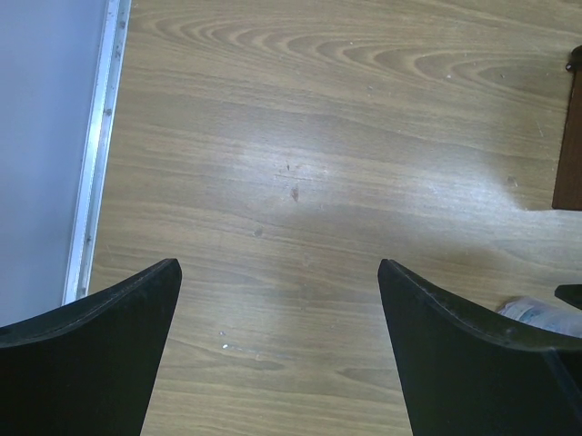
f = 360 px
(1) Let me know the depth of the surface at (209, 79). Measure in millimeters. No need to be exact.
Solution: about 314 millimetres
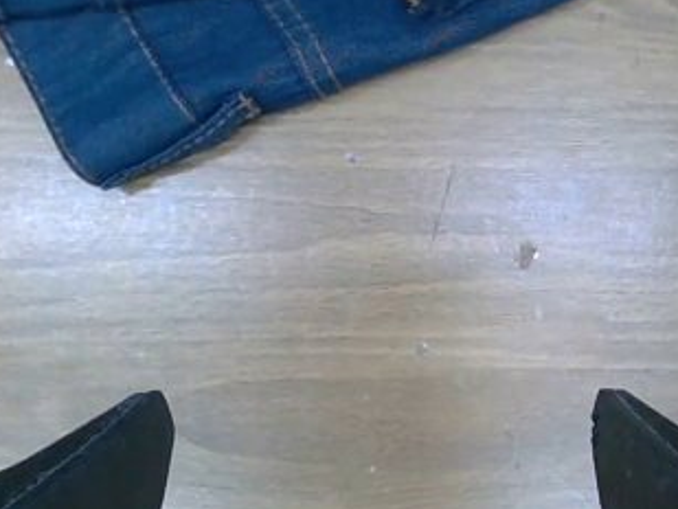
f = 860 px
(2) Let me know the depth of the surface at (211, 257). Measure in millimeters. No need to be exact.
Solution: about 297 millimetres
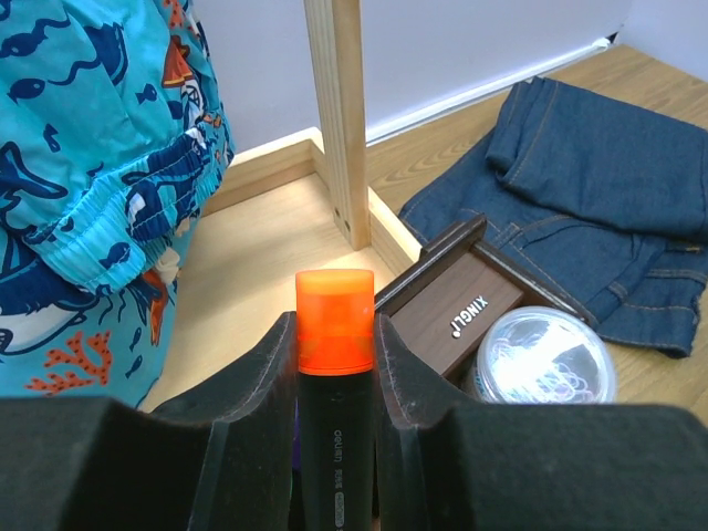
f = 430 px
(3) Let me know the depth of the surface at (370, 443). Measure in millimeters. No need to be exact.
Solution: about 142 millimetres
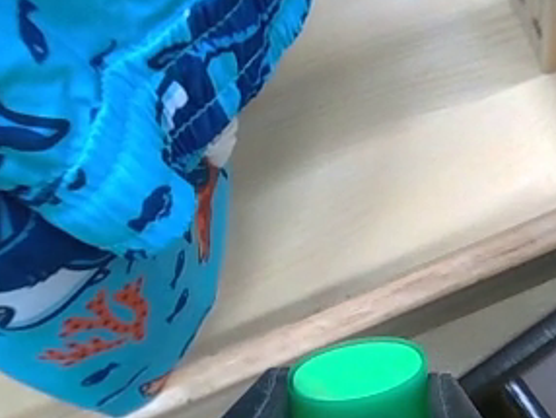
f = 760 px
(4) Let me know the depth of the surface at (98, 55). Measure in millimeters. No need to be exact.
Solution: about 207 millimetres
